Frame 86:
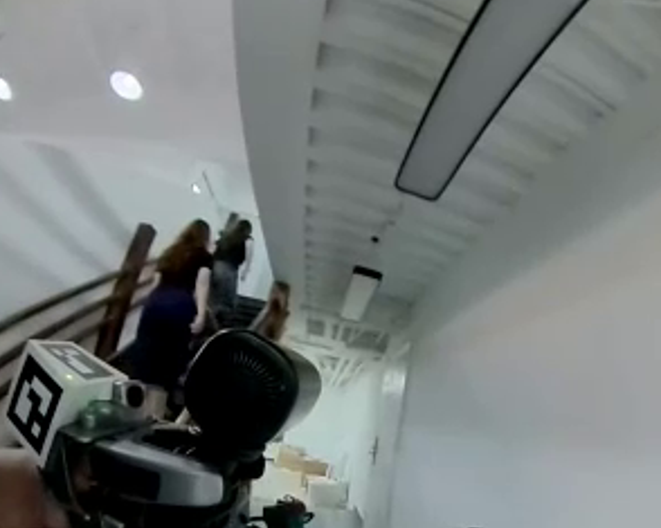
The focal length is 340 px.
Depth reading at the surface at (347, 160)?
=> 1.94 meters
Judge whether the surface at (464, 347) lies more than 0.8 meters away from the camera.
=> yes
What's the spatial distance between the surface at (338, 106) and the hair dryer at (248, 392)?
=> 1.62 meters
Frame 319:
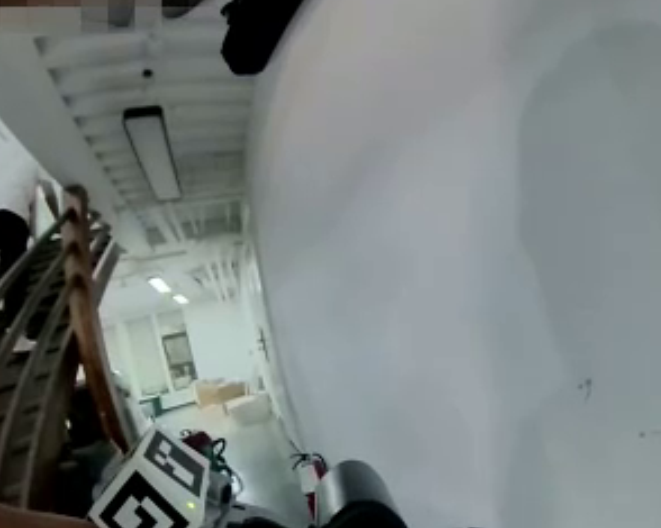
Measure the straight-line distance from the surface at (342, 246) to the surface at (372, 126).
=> 0.28 meters
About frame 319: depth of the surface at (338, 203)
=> 0.82 meters
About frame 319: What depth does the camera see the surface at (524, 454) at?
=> 0.28 meters
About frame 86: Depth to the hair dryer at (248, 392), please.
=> 0.21 meters
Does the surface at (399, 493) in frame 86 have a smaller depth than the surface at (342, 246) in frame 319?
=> no
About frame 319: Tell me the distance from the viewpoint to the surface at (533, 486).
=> 0.26 meters
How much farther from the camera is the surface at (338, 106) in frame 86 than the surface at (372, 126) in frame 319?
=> 1.01 meters
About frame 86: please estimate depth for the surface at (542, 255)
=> 1.26 meters
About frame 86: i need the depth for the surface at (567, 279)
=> 1.03 meters
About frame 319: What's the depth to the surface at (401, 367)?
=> 0.58 meters
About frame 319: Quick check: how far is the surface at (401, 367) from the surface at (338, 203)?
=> 0.41 meters
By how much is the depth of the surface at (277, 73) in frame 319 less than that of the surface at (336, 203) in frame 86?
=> 0.86 meters
